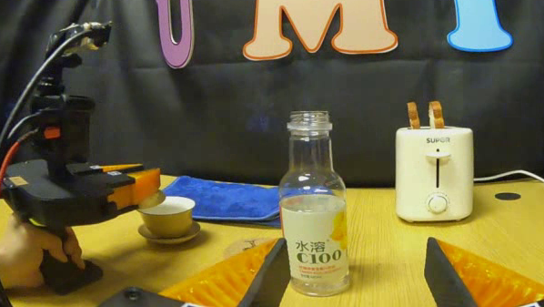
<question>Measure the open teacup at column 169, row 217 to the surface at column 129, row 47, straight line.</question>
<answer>Approximately 77.4 centimeters.</answer>
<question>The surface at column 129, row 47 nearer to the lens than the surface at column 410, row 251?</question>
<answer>No.</answer>
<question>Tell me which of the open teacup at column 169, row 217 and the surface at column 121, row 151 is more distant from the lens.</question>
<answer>That would be the surface at column 121, row 151.</answer>
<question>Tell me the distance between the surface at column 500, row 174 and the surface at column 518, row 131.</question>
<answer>Looks like 13.4 centimeters.</answer>
